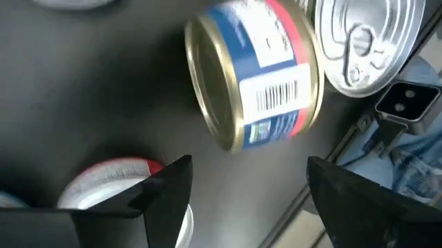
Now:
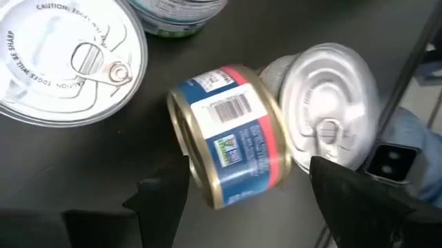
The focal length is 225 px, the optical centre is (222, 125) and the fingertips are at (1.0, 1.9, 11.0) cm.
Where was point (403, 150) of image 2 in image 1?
[423, 89]
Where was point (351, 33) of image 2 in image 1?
out of view
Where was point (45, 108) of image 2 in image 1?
out of view
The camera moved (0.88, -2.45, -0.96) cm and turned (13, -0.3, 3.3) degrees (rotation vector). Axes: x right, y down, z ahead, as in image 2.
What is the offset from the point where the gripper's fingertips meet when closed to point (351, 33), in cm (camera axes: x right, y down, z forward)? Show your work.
In image 1: out of view, so can't triangulate
Estimated depth ≈ 24.9 cm
Right of the camera ≈ 14.5 cm
Down from the camera ≈ -10.4 cm
From the fingertips = (right, down, depth) - fingertips = (14.5, -10.4, 24.9) - (1.0, 1.9, 11.0) = (13.5, -12.3, 13.9) cm
Between the fingers? no
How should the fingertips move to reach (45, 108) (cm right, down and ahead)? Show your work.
In image 1: out of view, so can't triangulate
Estimated depth ≈ 10.6 cm
Right of the camera ≈ -8.5 cm
Down from the camera ≈ -0.8 cm
From the fingertips = (right, down, depth) - fingertips = (-8.5, -0.8, 10.6) - (1.0, 1.9, 11.0) = (-9.5, -2.7, -0.4) cm
Between the fingers? no
